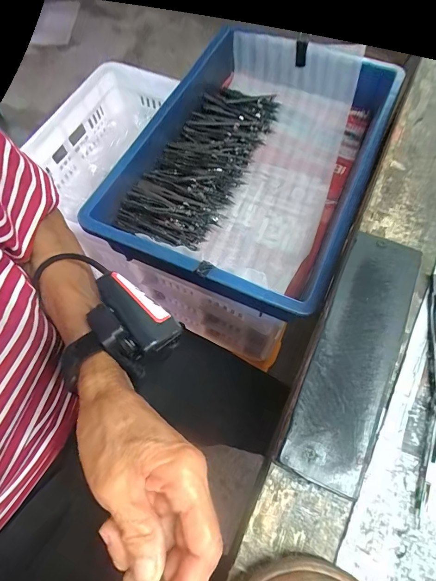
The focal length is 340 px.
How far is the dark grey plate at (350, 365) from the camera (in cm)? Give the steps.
Edges: (393, 242), (315, 484)
Actual size: about 20.4 cm
Size in the image = sqrt((393 - 315)^2 + (484 - 242)^2) = 254 px
Depth = focal length * actual size / size in the image = 340 * 20.4 / 254 = 27.3 cm
